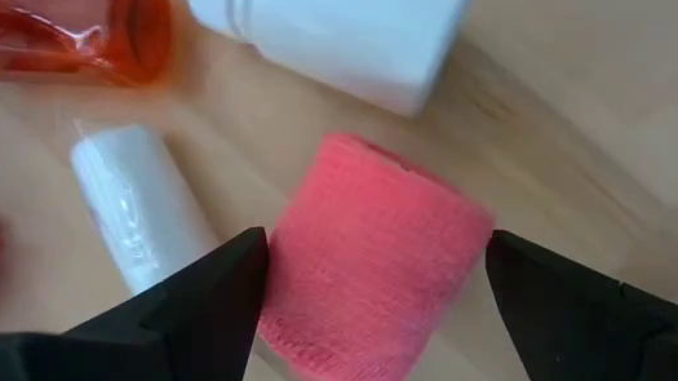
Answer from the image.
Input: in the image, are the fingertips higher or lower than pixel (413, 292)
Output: Higher.
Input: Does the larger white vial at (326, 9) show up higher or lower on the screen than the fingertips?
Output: Higher.
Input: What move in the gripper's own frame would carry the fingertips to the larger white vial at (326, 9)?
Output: Left: 0.014 m, up: 0.059 m and forward: 0.034 m.
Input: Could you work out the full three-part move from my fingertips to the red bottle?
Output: Left: 0.111 m, up: 0.060 m and forward: 0.056 m.
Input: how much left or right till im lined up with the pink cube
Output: Left: 0.002 m.
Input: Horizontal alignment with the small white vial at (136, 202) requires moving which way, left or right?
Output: Left.
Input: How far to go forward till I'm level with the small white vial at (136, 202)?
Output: Approx. 0.040 m.
